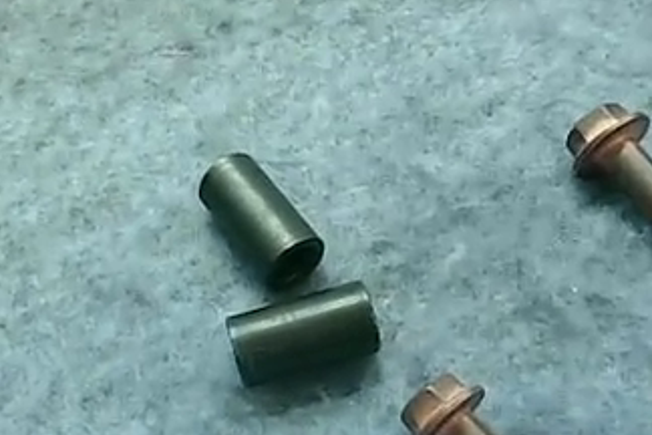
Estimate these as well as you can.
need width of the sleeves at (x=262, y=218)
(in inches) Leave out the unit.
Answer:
0.7
